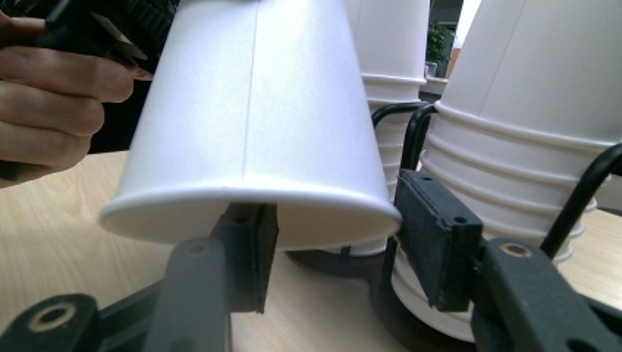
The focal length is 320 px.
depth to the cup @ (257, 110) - 0.072m
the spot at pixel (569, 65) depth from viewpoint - 0.128m
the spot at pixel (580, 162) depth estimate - 0.134m
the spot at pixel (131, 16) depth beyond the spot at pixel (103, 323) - 0.081m
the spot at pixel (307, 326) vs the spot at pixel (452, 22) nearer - the spot at pixel (307, 326)
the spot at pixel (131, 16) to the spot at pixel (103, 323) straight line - 0.134m
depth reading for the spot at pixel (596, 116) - 0.131m
